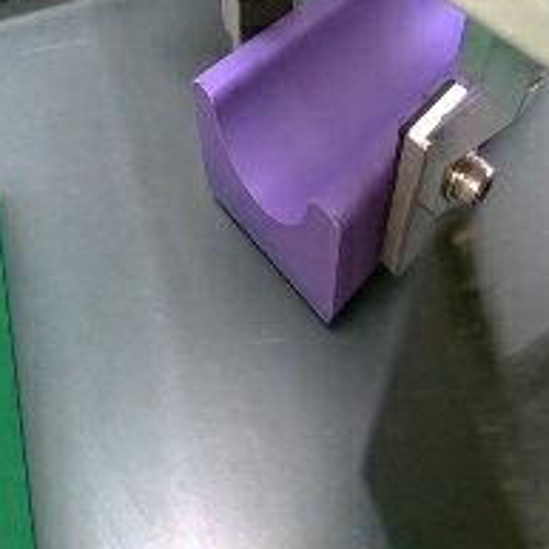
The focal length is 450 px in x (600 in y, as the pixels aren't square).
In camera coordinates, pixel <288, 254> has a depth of 13.6 cm.
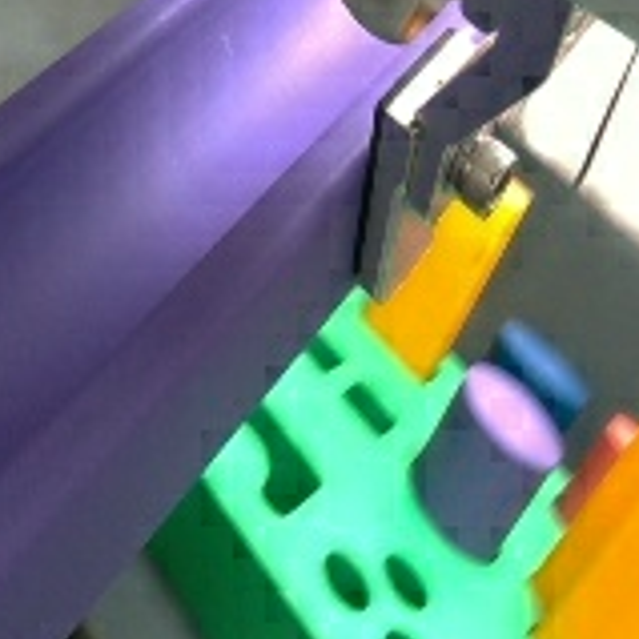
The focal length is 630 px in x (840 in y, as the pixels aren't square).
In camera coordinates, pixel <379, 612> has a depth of 25.8 cm.
